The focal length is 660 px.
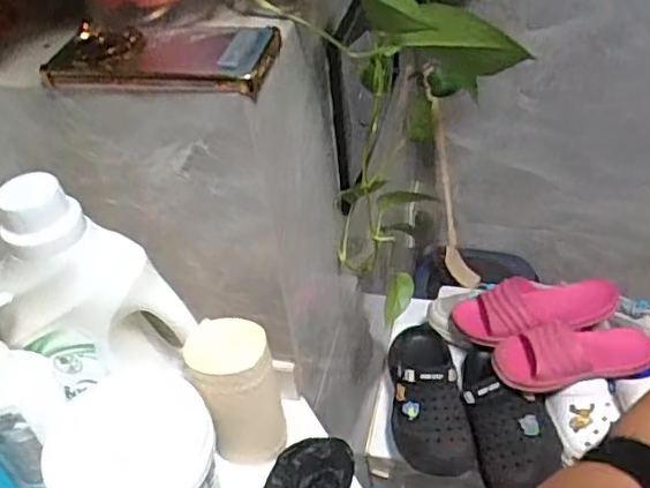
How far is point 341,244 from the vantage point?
2.438 feet

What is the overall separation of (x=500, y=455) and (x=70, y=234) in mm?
692

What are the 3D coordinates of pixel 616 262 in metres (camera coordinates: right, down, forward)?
(0.657, 0.042, 1.493)

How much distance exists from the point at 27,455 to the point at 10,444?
2.1 cm

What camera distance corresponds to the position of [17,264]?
0.503m

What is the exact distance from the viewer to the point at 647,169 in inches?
54.10

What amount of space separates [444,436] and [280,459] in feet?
1.372

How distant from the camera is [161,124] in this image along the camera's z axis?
19.41 inches

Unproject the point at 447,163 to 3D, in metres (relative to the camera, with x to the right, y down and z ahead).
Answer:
(0.250, -0.164, 1.352)

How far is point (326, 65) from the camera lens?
24.76 inches

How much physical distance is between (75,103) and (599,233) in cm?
125.6

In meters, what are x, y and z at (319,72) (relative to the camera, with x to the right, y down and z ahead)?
(-0.005, -0.160, 0.622)

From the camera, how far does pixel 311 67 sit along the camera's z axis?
599 mm

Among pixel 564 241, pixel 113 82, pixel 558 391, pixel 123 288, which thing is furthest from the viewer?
pixel 564 241

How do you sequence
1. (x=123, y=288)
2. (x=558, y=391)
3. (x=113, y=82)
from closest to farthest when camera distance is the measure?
1. (x=113, y=82)
2. (x=123, y=288)
3. (x=558, y=391)

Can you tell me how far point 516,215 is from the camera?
1.472 meters

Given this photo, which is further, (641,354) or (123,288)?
(641,354)

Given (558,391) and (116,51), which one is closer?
(116,51)

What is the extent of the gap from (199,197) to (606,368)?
711mm

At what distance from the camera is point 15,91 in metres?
0.503

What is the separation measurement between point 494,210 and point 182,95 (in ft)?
3.609

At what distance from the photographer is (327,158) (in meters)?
0.678
